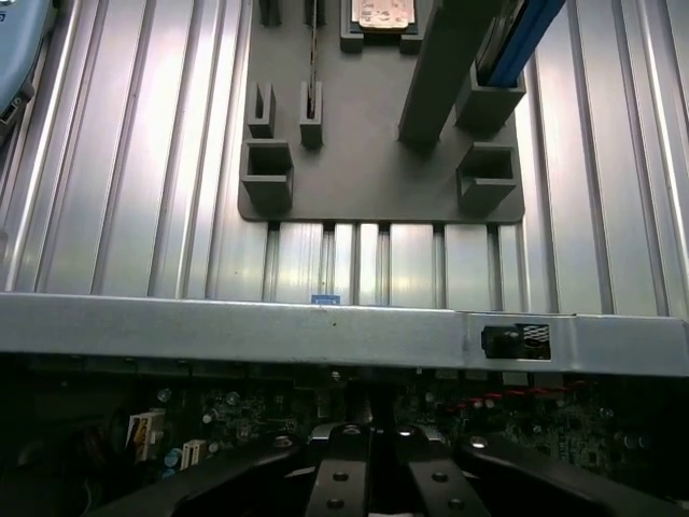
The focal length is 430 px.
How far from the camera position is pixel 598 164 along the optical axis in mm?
323

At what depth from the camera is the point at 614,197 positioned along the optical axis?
12.47 inches

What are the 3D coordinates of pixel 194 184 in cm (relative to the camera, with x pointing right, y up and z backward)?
(-11.2, 5.9, -31.6)

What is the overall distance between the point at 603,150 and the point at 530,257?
111mm

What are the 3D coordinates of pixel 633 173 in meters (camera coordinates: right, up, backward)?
(0.223, 0.069, -0.322)

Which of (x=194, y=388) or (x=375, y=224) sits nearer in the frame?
(x=194, y=388)

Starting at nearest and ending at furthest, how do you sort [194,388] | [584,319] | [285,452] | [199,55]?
[285,452], [584,319], [194,388], [199,55]

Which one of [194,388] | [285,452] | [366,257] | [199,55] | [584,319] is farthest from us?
[199,55]

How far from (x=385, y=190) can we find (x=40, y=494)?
258 millimetres

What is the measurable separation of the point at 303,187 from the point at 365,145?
0.190 feet

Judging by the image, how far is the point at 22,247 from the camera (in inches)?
11.79

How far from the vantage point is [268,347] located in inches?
4.65

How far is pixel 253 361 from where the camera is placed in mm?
118

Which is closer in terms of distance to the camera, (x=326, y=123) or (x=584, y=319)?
(x=584, y=319)

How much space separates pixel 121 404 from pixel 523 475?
0.228 metres

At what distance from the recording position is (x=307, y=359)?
4.63 inches

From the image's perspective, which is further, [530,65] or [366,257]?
[530,65]

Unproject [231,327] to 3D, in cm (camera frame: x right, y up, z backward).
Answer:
(-3.1, -1.8, -11.9)

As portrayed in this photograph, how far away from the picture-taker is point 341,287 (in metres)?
0.296

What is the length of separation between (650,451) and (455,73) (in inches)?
9.97

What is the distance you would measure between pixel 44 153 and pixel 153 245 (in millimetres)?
117

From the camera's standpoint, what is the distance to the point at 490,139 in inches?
12.84

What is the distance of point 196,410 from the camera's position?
25.5 cm
